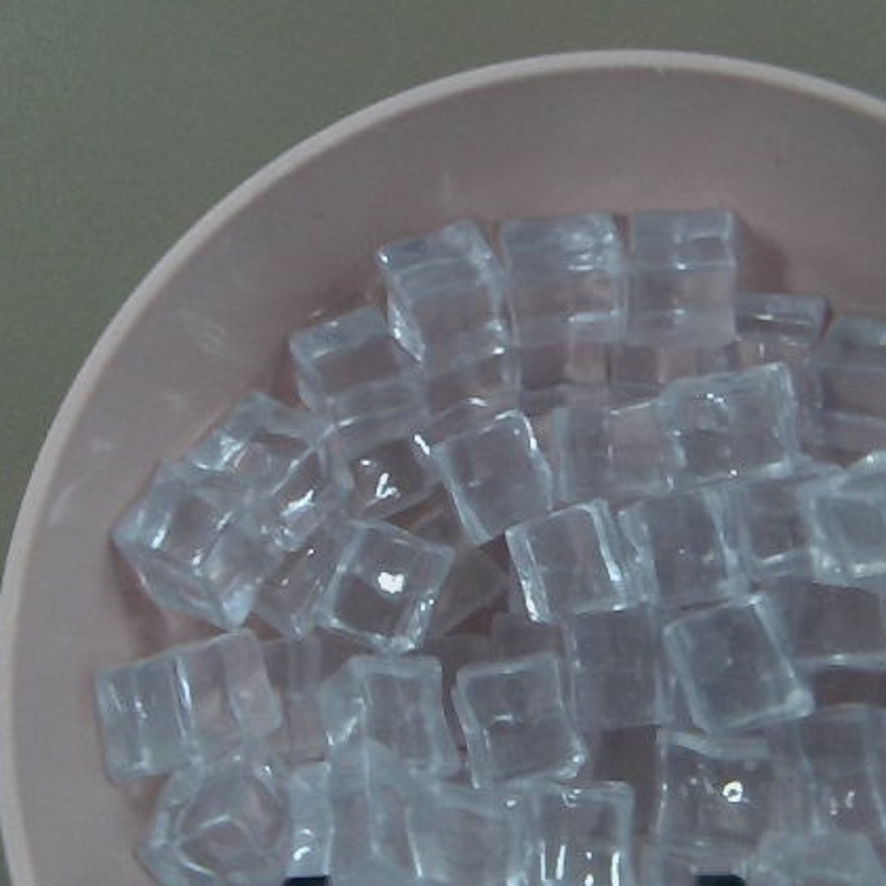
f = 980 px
Q1. Swinging the camera left or right would put the pink bowl at 874,211 farther from the centre of view. Which is it?
A1. left

Q2. After a horizontal flip of this frame, like a selfie preview, where would the pink bowl at 874,211 appear: left or right?
A2. left

